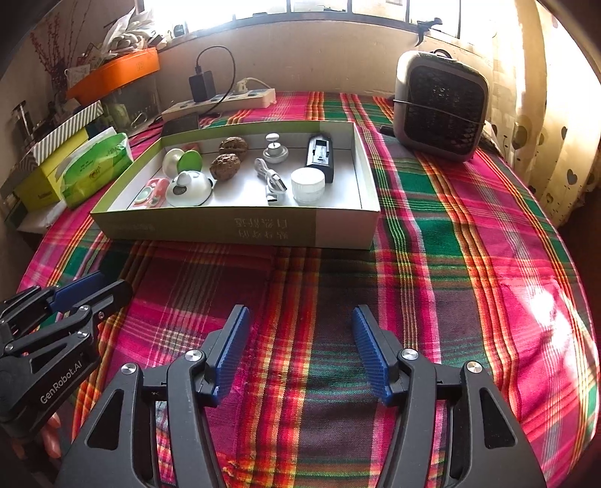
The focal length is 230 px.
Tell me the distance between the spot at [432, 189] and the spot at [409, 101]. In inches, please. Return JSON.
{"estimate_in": 4.3}
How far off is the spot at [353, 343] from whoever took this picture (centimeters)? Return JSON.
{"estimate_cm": 11.6}
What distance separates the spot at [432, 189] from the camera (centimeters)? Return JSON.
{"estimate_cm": 19.9}
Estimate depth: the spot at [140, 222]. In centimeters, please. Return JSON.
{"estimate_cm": 14.9}
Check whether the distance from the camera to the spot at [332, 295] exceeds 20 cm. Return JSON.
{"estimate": false}
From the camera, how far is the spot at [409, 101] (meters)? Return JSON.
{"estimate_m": 0.201}
